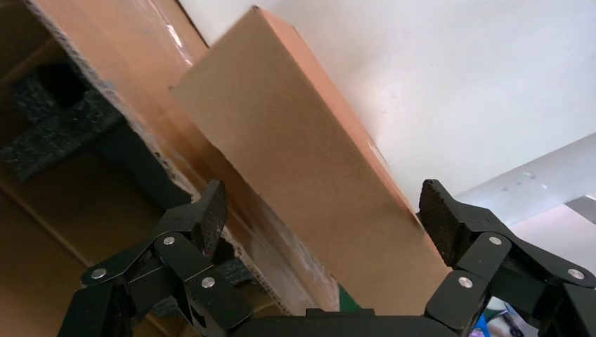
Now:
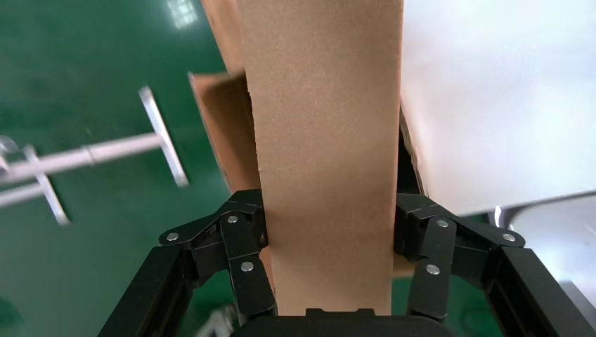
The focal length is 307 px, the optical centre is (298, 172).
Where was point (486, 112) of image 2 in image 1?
[367, 94]
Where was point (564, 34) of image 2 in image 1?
out of view
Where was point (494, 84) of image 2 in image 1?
[369, 53]
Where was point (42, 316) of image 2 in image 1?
out of view
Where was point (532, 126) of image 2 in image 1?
[428, 102]
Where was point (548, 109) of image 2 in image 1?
[443, 75]
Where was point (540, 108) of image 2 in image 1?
[432, 76]
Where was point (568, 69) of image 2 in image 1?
[456, 16]
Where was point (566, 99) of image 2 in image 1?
[461, 58]
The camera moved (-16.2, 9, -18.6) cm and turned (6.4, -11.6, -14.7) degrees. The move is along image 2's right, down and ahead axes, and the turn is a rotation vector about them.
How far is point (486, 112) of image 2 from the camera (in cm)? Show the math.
Same point in image 1: (367, 94)
Lens distortion: small
Corrected for the turn = (367, 94) rotated by (-6.4, 11.6, 14.7) degrees = (448, 154)
Disparity in y = 154 - 112 = 42 px
Pixels from centre = 154 - 172 = -18 px
Depth = (focal length * move down - pixels from centre * move ahead) / disparity = (307 * 9 - (-18) * (-18.6)) / 42 = (2763 - 334.8) / 42 = 2428.2 / 42 = 57.8 cm
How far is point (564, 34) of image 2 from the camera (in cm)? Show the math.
Same point in image 1: out of view, so can't triangulate
Depth ≈ 50.4 cm
